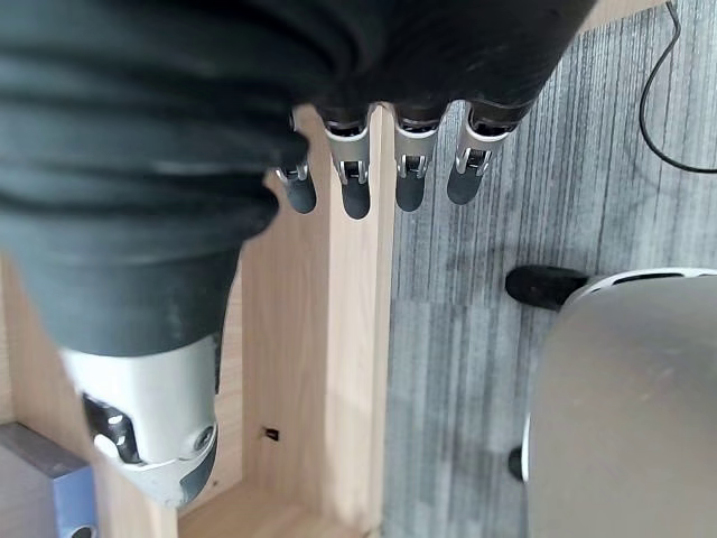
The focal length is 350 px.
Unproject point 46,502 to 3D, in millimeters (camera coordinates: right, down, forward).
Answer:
(-299, 220, 355)

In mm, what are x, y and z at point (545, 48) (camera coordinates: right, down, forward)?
(37, -42, 63)

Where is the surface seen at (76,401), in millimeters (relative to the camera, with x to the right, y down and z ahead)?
(-295, 130, 396)

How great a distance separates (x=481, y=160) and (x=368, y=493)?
0.686 metres

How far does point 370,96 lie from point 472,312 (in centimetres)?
58.6

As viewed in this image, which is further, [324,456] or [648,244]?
[324,456]

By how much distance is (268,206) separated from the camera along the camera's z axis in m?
0.062

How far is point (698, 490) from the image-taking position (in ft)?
0.346

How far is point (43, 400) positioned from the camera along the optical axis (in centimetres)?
43.3

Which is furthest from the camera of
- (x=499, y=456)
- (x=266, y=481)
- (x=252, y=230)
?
(x=266, y=481)

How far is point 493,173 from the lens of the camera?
0.576 m

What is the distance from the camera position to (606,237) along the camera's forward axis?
0.510m

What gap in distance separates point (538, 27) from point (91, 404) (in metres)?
0.099

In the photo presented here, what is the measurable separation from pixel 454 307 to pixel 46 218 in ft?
2.063

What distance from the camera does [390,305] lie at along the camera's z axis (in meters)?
0.683

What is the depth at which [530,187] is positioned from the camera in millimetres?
552

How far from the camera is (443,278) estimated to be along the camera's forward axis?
62.9 centimetres

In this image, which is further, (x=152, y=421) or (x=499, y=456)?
(x=499, y=456)

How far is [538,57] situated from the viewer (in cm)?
6.5

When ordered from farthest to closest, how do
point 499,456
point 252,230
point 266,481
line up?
point 266,481 > point 499,456 > point 252,230

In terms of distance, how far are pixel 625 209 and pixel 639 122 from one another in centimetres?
11.8

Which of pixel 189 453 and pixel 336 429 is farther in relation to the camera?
pixel 336 429
